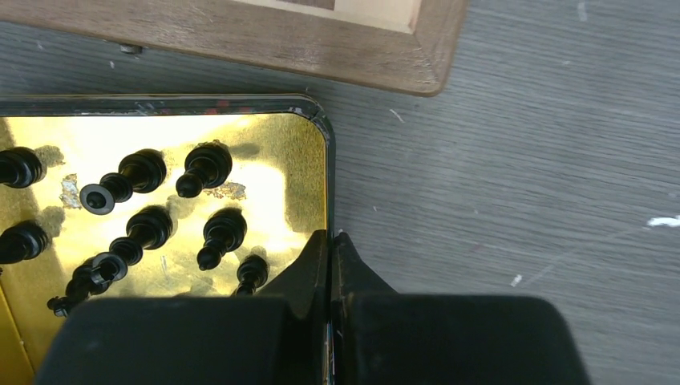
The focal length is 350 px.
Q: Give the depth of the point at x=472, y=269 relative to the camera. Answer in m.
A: It's about 0.207 metres away.
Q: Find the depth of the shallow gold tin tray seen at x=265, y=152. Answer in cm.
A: Maybe 15.2 centimetres.
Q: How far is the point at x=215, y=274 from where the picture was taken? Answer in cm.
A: 17.7 centimetres.
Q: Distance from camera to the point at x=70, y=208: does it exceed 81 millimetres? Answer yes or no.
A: yes
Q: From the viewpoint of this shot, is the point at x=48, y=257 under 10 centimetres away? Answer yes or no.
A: no
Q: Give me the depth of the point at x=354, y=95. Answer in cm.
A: Maybe 17.4 centimetres.
